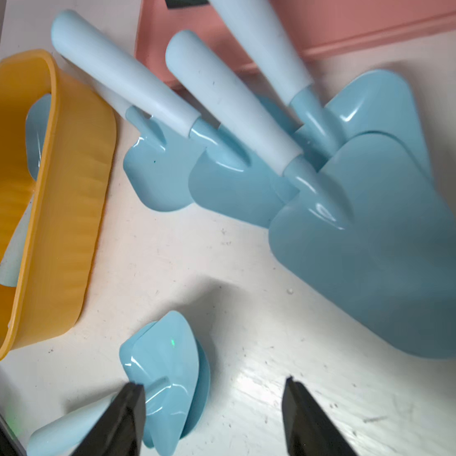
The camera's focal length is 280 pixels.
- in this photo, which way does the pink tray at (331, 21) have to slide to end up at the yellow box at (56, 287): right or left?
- Left
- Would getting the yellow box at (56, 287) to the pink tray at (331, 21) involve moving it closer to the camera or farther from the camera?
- Closer
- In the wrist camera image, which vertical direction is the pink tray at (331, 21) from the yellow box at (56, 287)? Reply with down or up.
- Up
